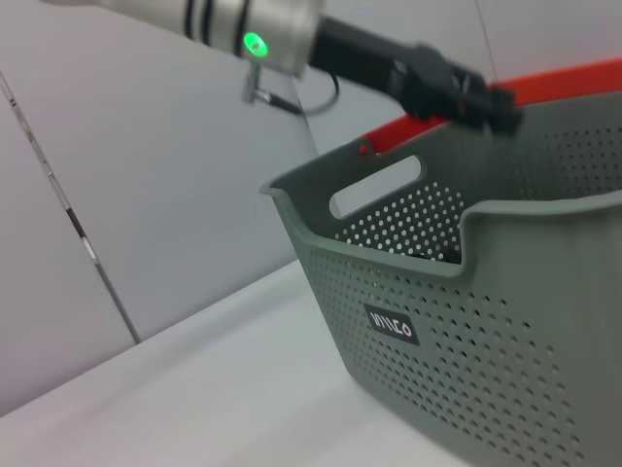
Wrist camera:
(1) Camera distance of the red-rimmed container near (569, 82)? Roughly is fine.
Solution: 50 cm
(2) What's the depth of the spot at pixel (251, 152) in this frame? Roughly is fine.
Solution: 90 cm
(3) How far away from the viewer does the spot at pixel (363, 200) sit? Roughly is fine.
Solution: 90 cm
